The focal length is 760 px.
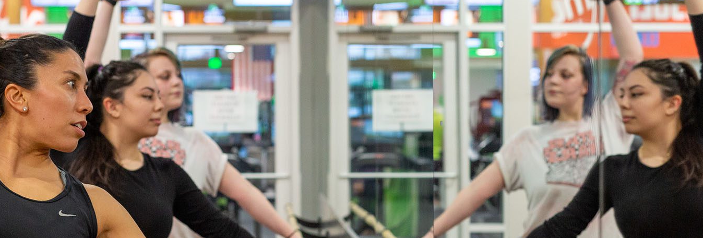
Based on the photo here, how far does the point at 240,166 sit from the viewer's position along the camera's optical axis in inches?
221

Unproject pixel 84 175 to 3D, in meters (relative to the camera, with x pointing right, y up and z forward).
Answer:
(-0.78, -0.16, 2.20)

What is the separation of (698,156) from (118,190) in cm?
156

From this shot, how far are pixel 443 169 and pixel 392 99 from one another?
134 centimetres

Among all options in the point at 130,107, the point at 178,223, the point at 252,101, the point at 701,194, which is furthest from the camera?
the point at 252,101

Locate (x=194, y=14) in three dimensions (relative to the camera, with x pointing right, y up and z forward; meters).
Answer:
(-1.13, 0.75, 5.47)

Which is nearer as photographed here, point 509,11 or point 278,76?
point 509,11

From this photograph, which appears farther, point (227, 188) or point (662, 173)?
point (227, 188)

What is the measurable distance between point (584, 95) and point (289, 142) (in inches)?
151

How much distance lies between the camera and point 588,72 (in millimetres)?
2049

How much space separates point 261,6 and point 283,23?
0.66ft

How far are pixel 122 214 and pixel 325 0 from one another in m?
3.84

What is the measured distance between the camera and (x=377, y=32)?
3740 millimetres

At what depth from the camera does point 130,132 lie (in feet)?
7.71

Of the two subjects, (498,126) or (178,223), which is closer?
(498,126)

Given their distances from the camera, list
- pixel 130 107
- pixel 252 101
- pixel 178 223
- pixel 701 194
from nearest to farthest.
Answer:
pixel 701 194 < pixel 130 107 < pixel 178 223 < pixel 252 101

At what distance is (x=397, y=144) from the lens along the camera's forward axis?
3.70 metres

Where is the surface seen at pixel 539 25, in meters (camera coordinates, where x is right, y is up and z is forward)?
(0.51, 0.26, 2.12)

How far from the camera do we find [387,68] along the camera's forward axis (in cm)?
372

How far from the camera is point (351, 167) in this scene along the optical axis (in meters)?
4.56

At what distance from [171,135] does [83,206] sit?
6.80ft

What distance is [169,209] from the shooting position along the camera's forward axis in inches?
88.1

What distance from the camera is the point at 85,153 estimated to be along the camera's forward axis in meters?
2.27
